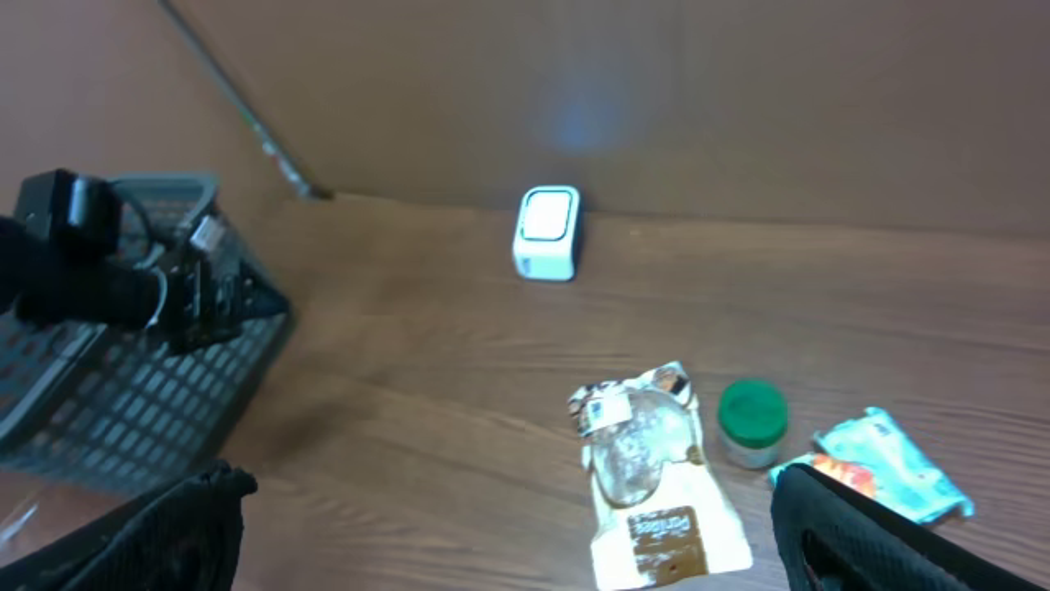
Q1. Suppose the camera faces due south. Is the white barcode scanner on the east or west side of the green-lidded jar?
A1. East.

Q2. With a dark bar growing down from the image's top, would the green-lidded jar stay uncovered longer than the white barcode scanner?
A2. Yes.

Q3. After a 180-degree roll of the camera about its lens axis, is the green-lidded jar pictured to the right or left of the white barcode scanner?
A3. Left.

